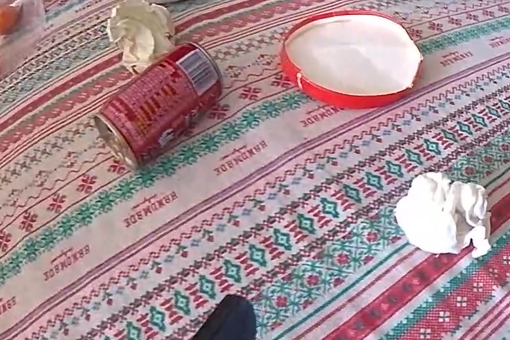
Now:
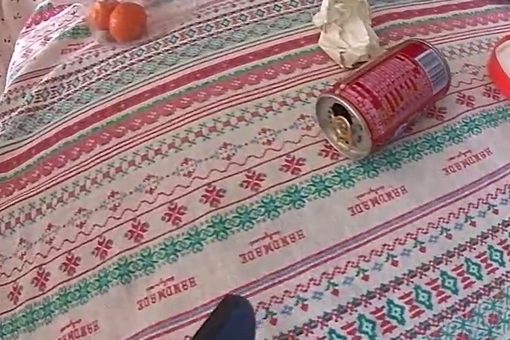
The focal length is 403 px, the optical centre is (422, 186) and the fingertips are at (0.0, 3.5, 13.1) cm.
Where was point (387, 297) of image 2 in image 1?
[150, 304]
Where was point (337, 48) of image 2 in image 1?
[130, 63]
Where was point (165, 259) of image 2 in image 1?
out of view
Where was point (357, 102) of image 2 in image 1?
[114, 117]
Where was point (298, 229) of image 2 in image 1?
[85, 245]
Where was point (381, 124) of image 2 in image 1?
[138, 135]
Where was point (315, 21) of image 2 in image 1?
[113, 39]
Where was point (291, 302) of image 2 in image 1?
[78, 314]
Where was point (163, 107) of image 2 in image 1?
[2, 144]
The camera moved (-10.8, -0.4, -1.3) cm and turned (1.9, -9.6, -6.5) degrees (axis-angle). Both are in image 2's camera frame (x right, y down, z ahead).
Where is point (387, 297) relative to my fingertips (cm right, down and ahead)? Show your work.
Match in image 1: (150, 304)
Lens distortion: too large to triangulate
Depth ≈ 21.6 cm
Right of the camera ≈ -1.9 cm
Down from the camera ≈ 6.1 cm
Offset = (right, down, depth) − fingertips = (-1.9, 6.1, 21.6) − (0.0, 3.5, 13.1) = (-1.9, 2.6, 8.5) cm
If I closed now, would that point be between the fingertips? no
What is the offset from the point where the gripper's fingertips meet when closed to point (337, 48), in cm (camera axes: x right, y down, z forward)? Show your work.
Match in image 1: (130, 63)
Lens distortion: too large to triangulate
Depth ≈ 29.8 cm
Right of the camera ≈ -6.6 cm
Down from the camera ≈ -10.7 cm
Offset = (right, down, depth) − fingertips = (-6.6, -10.7, 29.8) − (0.0, 3.5, 13.1) = (-6.6, -14.2, 16.7) cm
If I closed now, would that point be between the fingertips? no
